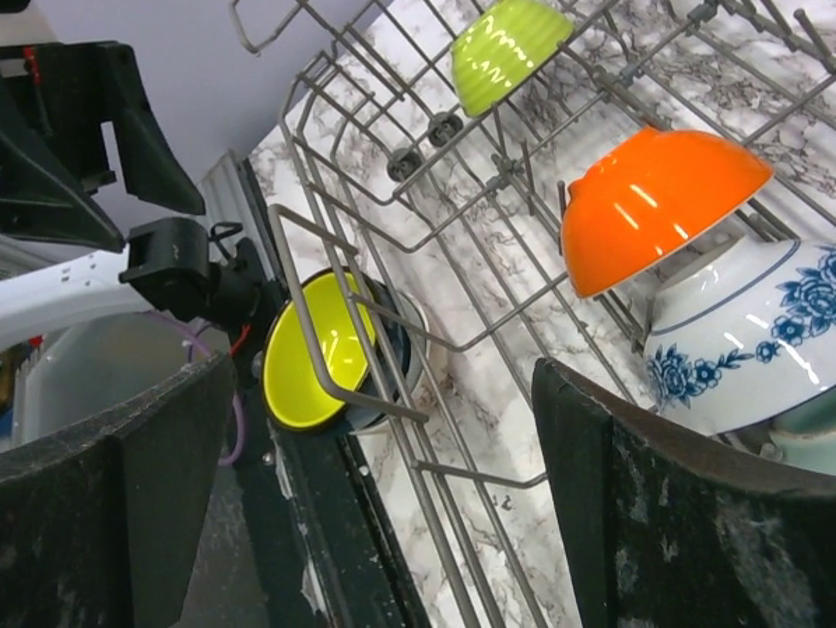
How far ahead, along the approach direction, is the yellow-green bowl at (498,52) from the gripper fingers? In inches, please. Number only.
12.1

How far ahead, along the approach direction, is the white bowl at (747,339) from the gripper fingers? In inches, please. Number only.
1.7

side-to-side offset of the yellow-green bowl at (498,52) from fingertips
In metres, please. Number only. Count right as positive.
0.077

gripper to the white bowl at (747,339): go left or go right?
right

